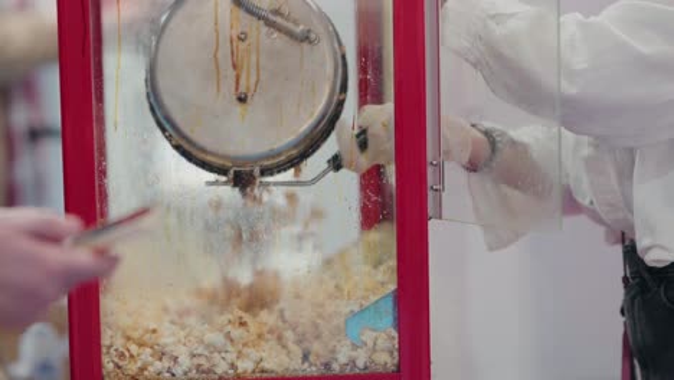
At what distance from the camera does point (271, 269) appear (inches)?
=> 60.3 inches, roughly.
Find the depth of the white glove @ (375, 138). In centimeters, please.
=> That's 151.9 centimeters.
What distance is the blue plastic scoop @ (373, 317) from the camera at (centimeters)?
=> 151.5 centimeters, roughly.
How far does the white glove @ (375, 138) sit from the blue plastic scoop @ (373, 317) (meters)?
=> Around 0.224 meters, point to point.
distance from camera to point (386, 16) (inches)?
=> It's 59.2 inches away.
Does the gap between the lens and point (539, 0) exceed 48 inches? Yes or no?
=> Yes
